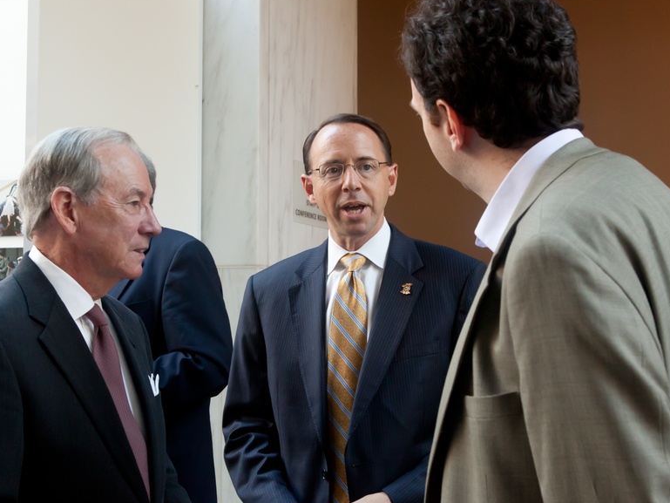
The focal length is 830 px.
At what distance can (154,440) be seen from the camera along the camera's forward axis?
2071 millimetres

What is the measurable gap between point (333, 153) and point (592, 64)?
7.58 metres

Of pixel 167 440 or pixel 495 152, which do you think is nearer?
pixel 495 152

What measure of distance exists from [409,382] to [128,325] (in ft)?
2.63

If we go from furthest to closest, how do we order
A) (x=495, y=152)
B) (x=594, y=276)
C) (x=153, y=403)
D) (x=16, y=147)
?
(x=16, y=147), (x=153, y=403), (x=495, y=152), (x=594, y=276)

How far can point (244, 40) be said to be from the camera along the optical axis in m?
4.92

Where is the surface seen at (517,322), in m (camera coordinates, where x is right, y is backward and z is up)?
(0.26, -1.17, -0.10)

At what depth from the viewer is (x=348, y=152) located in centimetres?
271

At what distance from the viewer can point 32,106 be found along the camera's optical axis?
3.45m

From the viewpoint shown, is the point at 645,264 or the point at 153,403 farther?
the point at 153,403

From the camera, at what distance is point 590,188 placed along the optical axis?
48.6 inches

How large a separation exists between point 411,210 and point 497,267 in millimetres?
8698

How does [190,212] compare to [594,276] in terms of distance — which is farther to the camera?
[190,212]

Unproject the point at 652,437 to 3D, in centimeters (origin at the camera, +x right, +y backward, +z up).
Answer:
(42, -109, -25)

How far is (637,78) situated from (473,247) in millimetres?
2615

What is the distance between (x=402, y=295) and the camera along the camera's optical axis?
2476 millimetres

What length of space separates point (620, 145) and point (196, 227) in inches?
237

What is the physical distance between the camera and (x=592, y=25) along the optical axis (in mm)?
9513

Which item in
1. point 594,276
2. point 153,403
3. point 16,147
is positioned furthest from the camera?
point 16,147

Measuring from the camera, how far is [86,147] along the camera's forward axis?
2.07 metres

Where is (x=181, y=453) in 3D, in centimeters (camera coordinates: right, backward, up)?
(-56, -304, -74)

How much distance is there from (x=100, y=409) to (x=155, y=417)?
262 millimetres

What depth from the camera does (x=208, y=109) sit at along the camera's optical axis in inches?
196
